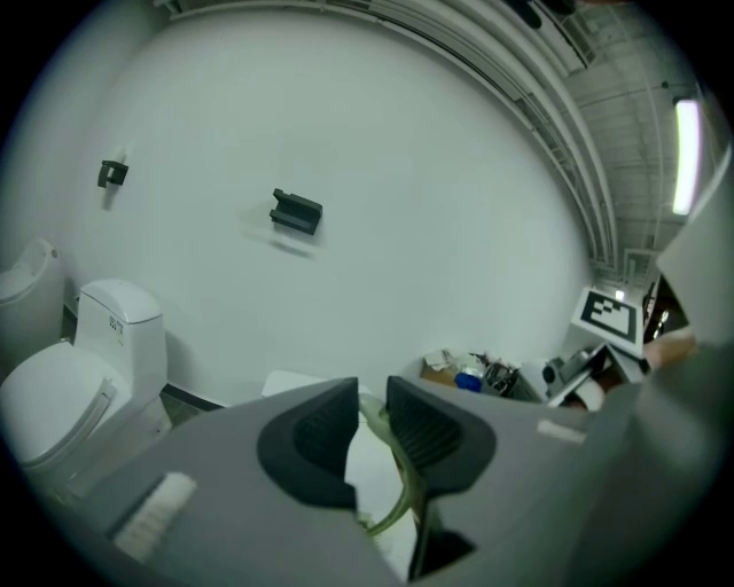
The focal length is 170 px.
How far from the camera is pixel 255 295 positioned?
600 mm

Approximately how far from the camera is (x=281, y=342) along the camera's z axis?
2.168 ft

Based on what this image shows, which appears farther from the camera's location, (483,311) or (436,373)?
(483,311)

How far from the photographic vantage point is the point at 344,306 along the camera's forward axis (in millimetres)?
706

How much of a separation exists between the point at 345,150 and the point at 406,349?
3.061ft

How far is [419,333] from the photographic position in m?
0.831

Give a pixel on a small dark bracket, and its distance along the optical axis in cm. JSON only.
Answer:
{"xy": [297, 211], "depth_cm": 55.8}

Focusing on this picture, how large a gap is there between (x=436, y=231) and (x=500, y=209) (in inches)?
20.70

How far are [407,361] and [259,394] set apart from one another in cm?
75.9

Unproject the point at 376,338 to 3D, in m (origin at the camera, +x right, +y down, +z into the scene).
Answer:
(0.024, 0.212, 0.775)

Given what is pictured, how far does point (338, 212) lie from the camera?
626 mm

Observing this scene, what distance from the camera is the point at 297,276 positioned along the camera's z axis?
2.083 feet

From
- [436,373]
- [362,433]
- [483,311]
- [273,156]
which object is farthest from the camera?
[483,311]

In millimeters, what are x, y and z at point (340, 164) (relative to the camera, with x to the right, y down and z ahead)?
(-124, -505, 582)

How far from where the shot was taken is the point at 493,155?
0.755 metres

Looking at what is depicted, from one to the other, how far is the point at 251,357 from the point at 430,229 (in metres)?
0.976

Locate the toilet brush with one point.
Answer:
[375,419]

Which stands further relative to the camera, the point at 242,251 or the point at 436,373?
the point at 436,373

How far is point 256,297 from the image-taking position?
603mm
